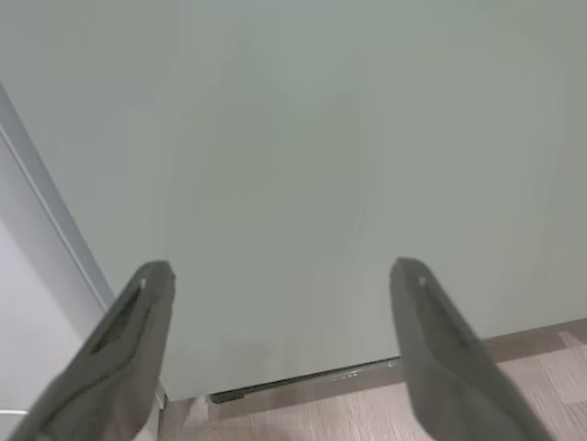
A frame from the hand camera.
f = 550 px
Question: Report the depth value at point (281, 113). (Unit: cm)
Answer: 32.4

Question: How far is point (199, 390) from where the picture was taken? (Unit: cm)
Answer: 49.6

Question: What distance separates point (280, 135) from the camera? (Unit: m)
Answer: 0.334

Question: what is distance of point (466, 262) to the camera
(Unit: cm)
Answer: 43.9

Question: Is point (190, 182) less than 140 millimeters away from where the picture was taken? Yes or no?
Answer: No

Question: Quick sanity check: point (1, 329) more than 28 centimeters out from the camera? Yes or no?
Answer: Yes

